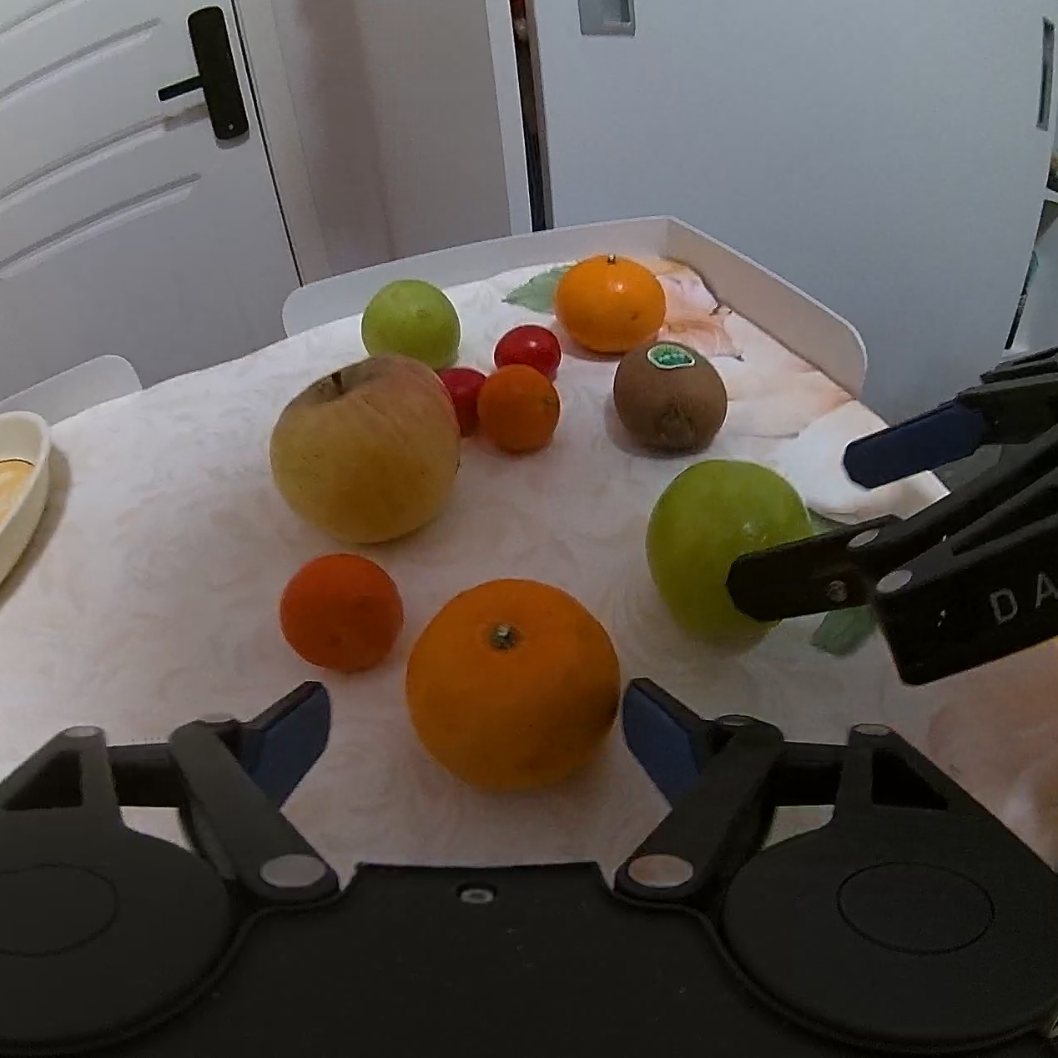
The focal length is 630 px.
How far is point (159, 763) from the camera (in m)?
0.090
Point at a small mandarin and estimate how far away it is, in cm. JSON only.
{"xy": [340, 612], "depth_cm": 18.5}
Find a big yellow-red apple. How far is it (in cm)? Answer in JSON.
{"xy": [365, 450], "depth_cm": 20.2}
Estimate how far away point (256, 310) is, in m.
1.156
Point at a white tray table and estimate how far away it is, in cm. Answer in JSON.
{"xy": [762, 283], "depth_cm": 31.0}
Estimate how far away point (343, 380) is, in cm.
22.4
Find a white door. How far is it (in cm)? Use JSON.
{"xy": [69, 141], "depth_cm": 77.0}
